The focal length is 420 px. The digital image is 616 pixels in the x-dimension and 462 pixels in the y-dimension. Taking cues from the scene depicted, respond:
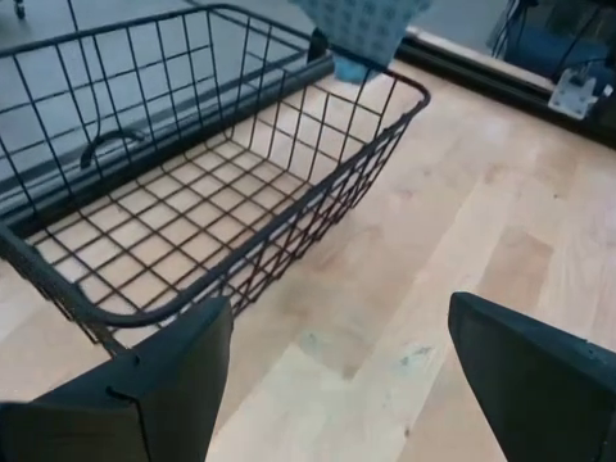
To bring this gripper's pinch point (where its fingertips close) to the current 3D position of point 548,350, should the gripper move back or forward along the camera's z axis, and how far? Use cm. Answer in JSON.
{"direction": "back", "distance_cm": 3.8}

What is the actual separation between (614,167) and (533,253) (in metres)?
0.267

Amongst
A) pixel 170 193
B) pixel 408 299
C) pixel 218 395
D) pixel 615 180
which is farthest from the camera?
pixel 615 180

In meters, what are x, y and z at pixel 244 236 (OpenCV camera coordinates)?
(-0.054, 0.005, 0.355)

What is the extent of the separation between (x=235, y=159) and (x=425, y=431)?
0.298 m

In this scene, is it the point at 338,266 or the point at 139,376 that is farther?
the point at 338,266

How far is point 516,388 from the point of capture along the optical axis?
7.9 centimetres

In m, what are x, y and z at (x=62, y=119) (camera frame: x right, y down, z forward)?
(-1.071, -0.483, 1.789)

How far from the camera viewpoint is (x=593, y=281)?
0.387 m

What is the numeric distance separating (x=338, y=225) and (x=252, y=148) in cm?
13.4

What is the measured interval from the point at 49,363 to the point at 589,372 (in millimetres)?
286

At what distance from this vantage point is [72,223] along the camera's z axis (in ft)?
1.090

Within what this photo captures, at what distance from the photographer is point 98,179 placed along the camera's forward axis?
1.162 ft

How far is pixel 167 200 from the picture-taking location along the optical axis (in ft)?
1.215

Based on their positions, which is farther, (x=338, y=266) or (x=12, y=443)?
(x=338, y=266)

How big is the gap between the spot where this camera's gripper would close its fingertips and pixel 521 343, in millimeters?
45

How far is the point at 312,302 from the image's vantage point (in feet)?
1.050

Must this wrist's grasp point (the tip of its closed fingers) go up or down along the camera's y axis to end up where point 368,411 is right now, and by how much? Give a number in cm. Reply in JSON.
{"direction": "down", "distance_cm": 9.6}

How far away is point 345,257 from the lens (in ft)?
1.176

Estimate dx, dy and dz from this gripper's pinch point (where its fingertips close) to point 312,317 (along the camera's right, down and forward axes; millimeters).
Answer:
(-6, 44, 201)

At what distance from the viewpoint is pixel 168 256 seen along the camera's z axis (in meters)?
0.327

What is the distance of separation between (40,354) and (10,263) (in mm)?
82

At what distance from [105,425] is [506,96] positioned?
71.2 centimetres

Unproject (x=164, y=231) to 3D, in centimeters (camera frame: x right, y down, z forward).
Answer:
(-11.9, 0.1, 34.4)

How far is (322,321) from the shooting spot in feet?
1.015

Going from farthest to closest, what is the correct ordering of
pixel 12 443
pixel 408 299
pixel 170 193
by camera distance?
1. pixel 170 193
2. pixel 408 299
3. pixel 12 443

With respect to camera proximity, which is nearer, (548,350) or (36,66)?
(548,350)
